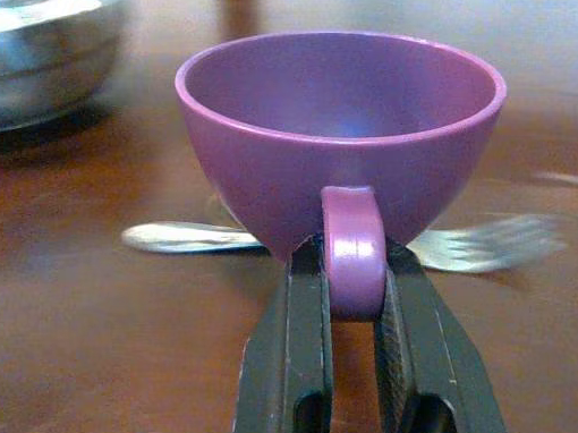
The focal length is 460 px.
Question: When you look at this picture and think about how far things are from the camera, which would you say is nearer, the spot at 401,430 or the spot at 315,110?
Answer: spot at 401,430

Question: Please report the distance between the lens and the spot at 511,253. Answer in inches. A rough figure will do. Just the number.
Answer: 8

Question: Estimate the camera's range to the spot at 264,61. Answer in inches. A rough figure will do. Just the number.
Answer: 7

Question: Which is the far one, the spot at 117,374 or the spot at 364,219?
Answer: spot at 117,374

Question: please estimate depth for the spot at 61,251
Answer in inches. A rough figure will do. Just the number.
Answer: 9

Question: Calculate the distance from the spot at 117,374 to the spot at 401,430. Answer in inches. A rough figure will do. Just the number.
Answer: 5

